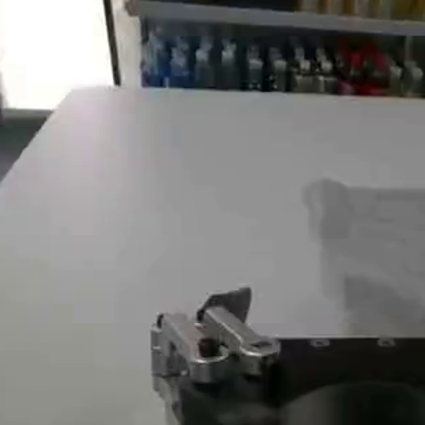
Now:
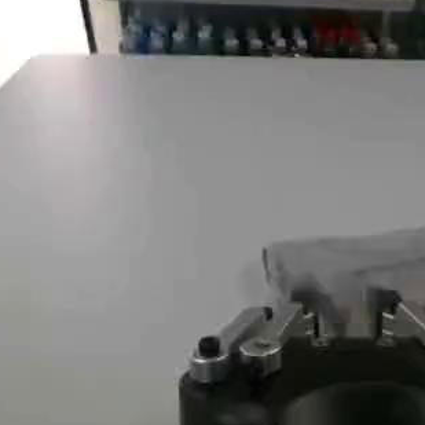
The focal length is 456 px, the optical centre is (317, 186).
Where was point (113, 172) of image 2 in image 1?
[173, 235]
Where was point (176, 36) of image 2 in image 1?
[199, 54]
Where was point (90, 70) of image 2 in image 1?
[132, 106]
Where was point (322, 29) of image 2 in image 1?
[347, 52]
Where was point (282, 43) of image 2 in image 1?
[306, 65]
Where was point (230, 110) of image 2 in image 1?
[287, 158]
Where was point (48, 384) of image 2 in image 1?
out of view
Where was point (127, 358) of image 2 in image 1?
out of view
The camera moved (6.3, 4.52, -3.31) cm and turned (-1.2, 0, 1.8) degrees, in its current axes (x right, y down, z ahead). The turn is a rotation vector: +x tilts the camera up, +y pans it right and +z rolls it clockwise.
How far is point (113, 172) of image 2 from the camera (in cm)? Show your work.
In image 1: (173, 235)
Lens distortion: small
Without the rotation = (173, 235) rotated by (1.2, 0, -1.8) degrees = (175, 230)
Parallax in x = 175 - 113 = 62 px
Pixels from centre = 175 - 317 = -142 px
Depth = (focal length · move right - pixels from centre · move ahead) / parallax = (456 · 6.3 - (-142) · (-3.31)) / 62 = (2872.8 - 470.02) / 62 = 2402.78 / 62 = 38.8 cm
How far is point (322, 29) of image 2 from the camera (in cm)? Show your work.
In image 1: (347, 52)
Lens distortion: small
Without the rotation = (347, 52) rotated by (1.2, 0, -1.8) degrees = (343, 41)
Parallax in x = 343 - 322 = 21 px
Pixels from centre = 343 - 317 = 26 px
Depth = (focal length · move right - pixels from centre · move ahead) / parallax = (456 · 6.3 - 26 · (-3.31)) / 21 = (2872.8 - (-86.06)) / 21 = 2958.86 / 21 = 140.9 cm
